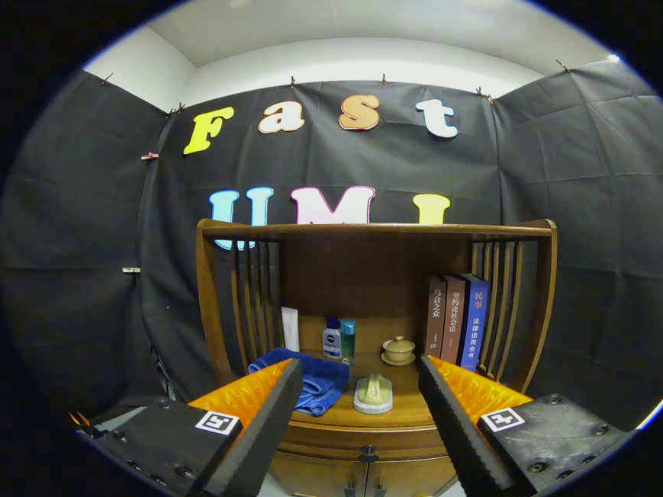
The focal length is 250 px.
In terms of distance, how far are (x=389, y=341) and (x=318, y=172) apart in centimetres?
85.6

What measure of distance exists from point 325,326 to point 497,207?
0.994 metres

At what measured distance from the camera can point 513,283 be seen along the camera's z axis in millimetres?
372

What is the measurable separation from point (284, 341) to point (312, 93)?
1380mm

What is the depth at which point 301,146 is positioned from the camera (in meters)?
1.104

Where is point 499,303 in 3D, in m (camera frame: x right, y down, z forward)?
(0.366, 0.134, 0.446)

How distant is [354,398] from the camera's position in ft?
1.293

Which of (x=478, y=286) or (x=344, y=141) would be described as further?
(x=344, y=141)

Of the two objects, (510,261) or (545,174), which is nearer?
(510,261)

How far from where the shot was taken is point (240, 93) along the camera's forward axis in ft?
3.770

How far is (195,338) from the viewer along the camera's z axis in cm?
109.8

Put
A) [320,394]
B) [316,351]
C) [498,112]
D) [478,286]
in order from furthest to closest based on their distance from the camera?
[498,112] → [316,351] → [478,286] → [320,394]

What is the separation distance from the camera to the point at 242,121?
3.697 feet

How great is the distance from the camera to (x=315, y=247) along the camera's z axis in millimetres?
693

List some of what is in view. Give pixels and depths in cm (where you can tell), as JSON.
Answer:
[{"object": "countertop", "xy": [400, 412], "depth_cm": 35.2}, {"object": "drawer", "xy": [363, 438], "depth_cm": 30.2}, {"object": "wooden cabinet", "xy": [366, 477]}, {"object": "blue towel", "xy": [317, 382], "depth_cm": 40.4}, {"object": "small dish", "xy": [398, 356], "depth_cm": 54.3}]

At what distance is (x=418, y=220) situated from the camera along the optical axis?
1.026 metres

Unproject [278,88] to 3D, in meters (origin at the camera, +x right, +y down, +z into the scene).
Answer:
(-0.345, -1.073, 1.137)

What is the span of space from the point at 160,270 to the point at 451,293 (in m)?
1.285
